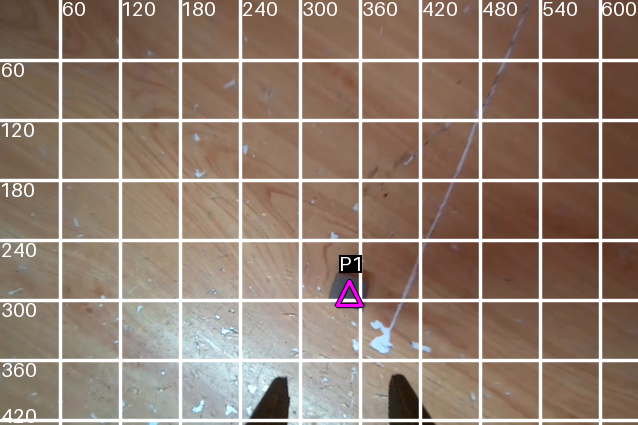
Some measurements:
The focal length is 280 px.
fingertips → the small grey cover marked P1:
5.3cm
